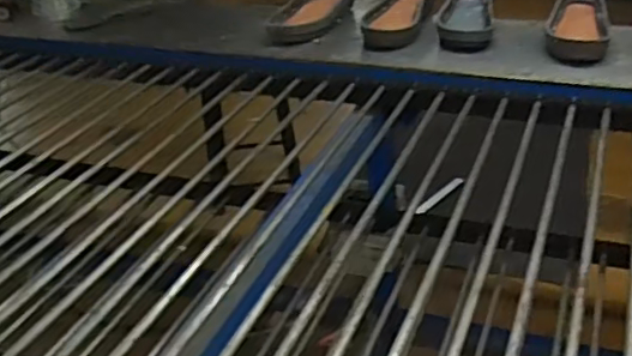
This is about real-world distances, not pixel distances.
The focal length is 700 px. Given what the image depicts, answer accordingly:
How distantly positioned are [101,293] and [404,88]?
0.632 metres

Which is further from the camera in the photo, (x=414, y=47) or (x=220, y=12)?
(x=220, y=12)

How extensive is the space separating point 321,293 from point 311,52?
67.4 centimetres

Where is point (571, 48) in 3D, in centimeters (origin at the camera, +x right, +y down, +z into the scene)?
(46.2, -23.4, 123.9)

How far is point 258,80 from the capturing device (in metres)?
1.300

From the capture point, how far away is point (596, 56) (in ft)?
3.997

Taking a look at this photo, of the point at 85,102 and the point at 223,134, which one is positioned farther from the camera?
the point at 85,102

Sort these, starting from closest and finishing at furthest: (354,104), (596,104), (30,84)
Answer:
1. (596,104)
2. (354,104)
3. (30,84)

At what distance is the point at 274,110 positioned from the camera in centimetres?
122.2

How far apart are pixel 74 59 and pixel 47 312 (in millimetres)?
754

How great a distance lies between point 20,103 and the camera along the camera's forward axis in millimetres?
1368

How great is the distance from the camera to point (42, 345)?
2.601 ft

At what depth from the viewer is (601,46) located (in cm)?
122.7

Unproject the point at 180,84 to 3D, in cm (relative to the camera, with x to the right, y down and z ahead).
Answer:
(-25.4, -17.6, 133.3)

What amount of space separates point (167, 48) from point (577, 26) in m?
0.800

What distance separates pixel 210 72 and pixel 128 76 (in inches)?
6.67

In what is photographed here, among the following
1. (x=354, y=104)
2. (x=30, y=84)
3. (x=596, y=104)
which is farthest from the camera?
(x=30, y=84)

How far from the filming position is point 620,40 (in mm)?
1248

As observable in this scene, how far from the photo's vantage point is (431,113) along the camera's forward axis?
116.0 centimetres

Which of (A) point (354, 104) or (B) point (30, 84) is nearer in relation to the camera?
(A) point (354, 104)

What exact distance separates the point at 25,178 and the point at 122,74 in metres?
0.317

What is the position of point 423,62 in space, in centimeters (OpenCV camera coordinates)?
(19.9, -21.2, 127.7)

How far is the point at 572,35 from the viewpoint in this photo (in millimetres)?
1254
